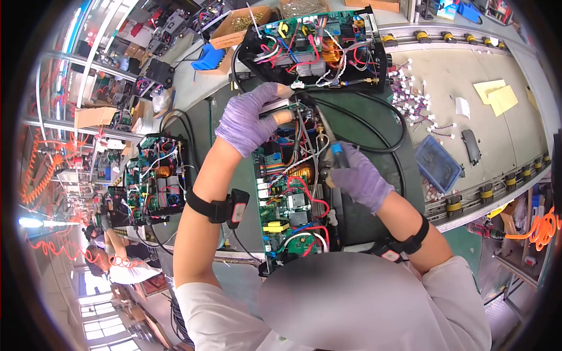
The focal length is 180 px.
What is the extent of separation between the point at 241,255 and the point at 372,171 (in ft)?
1.563

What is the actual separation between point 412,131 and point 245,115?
0.477 metres

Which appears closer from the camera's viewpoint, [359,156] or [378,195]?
[378,195]

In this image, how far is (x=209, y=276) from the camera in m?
0.254

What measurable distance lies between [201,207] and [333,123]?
355mm

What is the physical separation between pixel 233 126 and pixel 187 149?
1.797 feet

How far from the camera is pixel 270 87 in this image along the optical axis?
8.70 inches

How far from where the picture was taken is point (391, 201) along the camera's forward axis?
0.240m

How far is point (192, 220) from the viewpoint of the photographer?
23.5 centimetres

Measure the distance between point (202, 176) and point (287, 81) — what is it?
350 mm

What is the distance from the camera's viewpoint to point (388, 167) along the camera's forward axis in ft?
1.273

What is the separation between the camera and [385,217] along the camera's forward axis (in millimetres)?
257

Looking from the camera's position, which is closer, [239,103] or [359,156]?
[239,103]

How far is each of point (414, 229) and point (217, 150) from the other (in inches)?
12.93

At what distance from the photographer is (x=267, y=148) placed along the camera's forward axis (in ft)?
1.048

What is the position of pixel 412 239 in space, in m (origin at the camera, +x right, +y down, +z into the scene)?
(0.202, 0.107, 0.237)

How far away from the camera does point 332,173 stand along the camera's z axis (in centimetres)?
25.9

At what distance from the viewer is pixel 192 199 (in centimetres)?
24.2

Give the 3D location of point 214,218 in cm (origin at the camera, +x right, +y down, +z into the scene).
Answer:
(-11.5, 6.5, 24.9)

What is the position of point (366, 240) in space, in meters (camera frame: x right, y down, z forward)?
(0.183, 0.159, 0.393)
